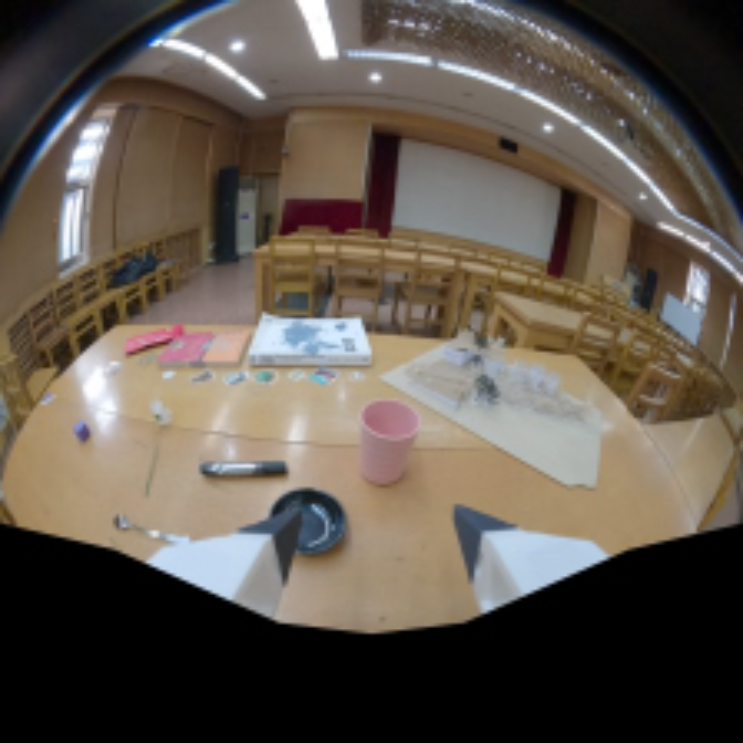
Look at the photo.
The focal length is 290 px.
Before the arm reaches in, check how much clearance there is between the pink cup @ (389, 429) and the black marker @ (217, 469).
10.6 cm
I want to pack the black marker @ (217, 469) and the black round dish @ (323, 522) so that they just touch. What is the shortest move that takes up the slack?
4.9 cm
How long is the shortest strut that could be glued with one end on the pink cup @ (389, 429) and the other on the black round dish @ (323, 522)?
6.5 cm
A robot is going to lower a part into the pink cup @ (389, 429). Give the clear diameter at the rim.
7.5 cm
